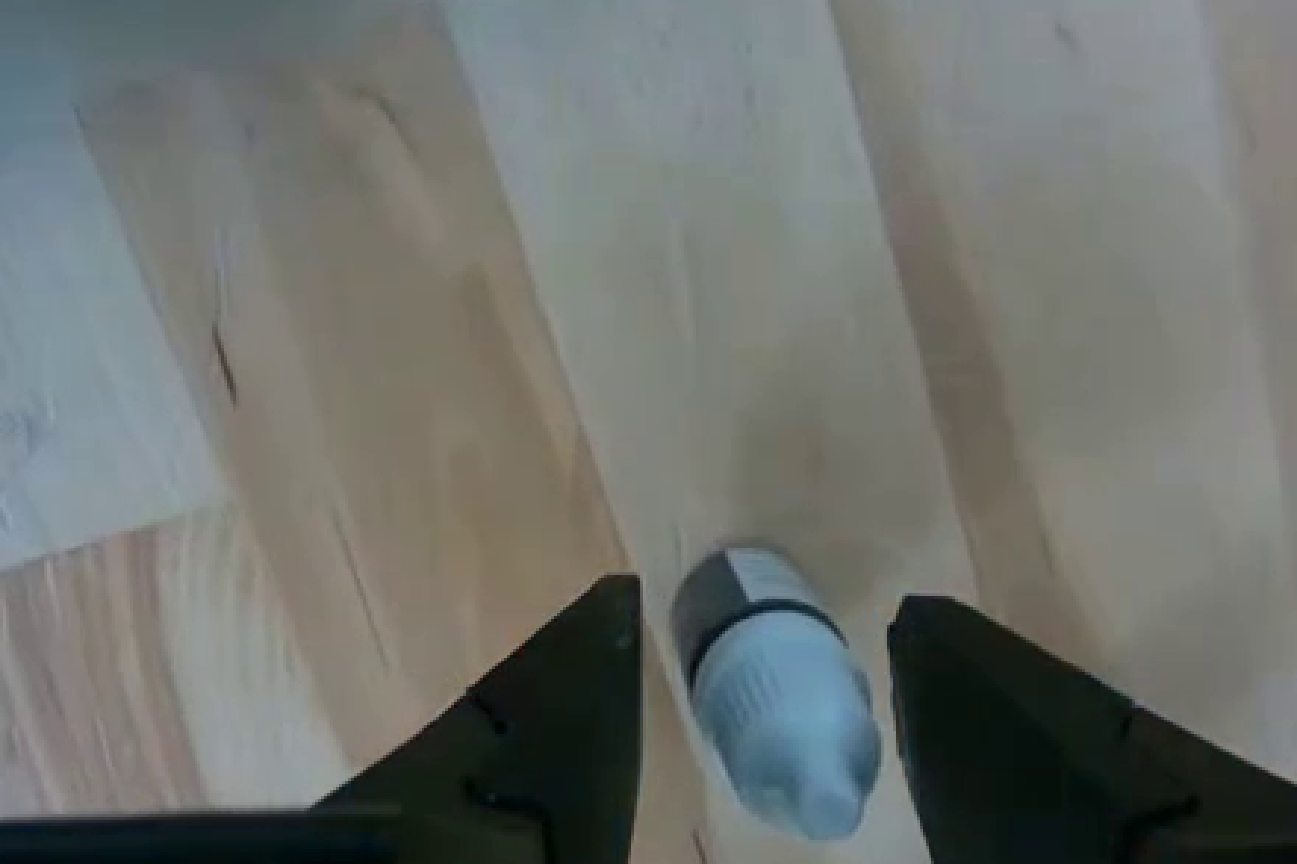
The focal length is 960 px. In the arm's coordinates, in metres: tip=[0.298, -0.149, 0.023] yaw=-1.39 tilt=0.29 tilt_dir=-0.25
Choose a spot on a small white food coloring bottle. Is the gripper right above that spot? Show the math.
Small white food coloring bottle: at (773, 691)
Where the gripper would land: (780, 624)
Error right in the picture ≈ -0.005 m
Error up in the picture ≈ 0.000 m
Picture right, in the arm's axes = (cos(yaw), sin(yaw)) = (cos(-1.39), sin(-1.39)) = (0.180, -0.984)
Picture up, in the arm's axes = (-sin(yaw), cos(yaw)) = (0.984, 0.180)
Move = error right · picture right + error up · picture up = -0.005 · (0.180, -0.984) + 0.000 · (0.984, 0.180) = (-0.001, 0.005) m
Target = tip + move = (0.298, -0.149) + (-0.001, 0.005) = (0.297, -0.144) m
Length of the move = √((-0.001)² + 0.005²) = 0.005 m
Lined up (within 0.02 m)? 0.005 < 0.02, so yes
